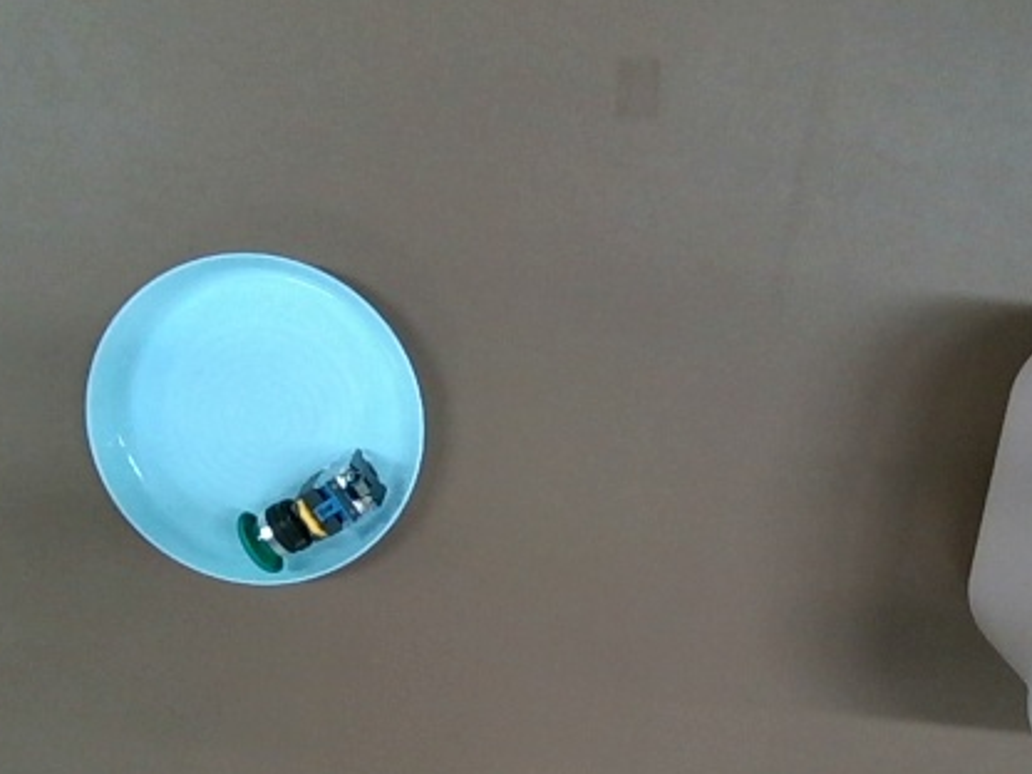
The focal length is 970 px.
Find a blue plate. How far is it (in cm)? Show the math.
Location: (246, 370)
Edges: (88, 419), (422, 419)
Size in pixels = 422 − 88 = 334 px
Physical size ≈ 18.5 cm
Depth = focal length × physical size / size in pixels = 970 × 18.5 / 334 = 53.7 cm
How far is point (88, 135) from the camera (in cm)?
50.9
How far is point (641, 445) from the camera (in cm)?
55.0
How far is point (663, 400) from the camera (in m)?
0.544
